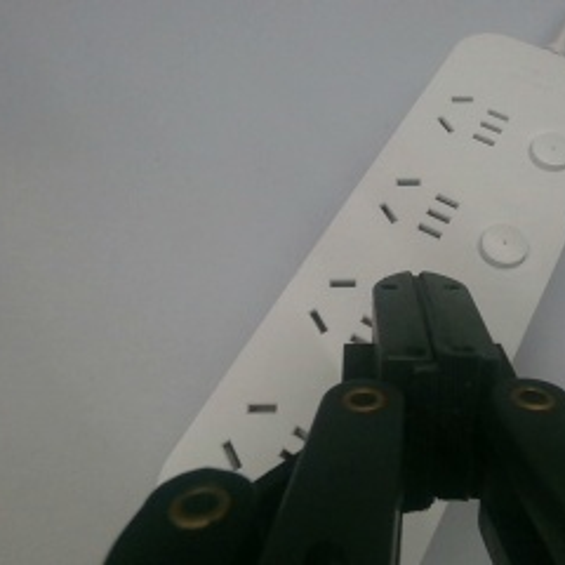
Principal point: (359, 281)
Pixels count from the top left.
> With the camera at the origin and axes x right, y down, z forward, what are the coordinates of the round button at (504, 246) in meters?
(0.044, -0.011, 0.156)
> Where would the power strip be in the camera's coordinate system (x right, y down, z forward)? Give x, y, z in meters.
(0.034, -0.026, 0.164)
